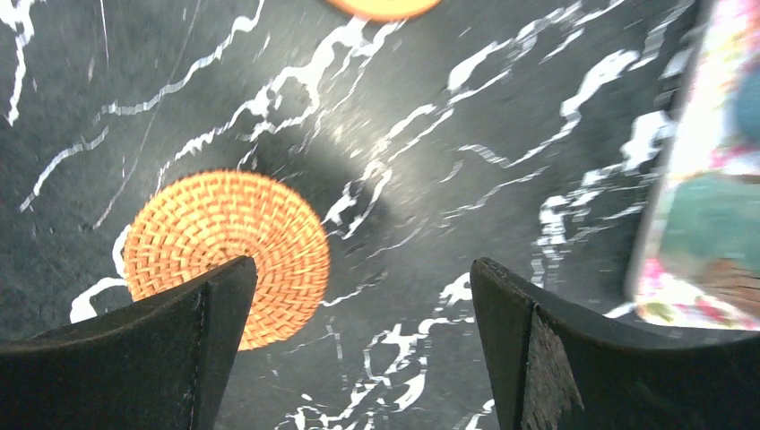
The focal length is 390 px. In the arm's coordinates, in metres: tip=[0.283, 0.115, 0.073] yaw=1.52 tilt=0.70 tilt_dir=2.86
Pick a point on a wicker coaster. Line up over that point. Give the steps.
Wicker coaster: pixel (222, 215)
Where the gripper would land: (341, 228)
Offset right in the image ≈ -0.060 m
Offset up in the image ≈ 0.011 m
Image right, in the arm's axes = (cos(yaw), sin(yaw)) = (cos(1.52), sin(1.52)) = (0.051, 0.999)
Image up, in the arm's axes = (-sin(yaw), cos(yaw)) = (-0.999, 0.051)
Move = offset right * image right + offset up * image up = -0.060 * (0.051, 0.999) + 0.011 * (-0.999, 0.051) = (-0.014, -0.059) m
New position = tip + move = (0.283, 0.115) + (-0.014, -0.059) = (0.269, 0.056) m
Length of the move = sqrt((-0.014)^2 + (-0.059)^2) = 0.061 m
Lined up already (within 0.02 m)? 0.061 >= 0.02, so no
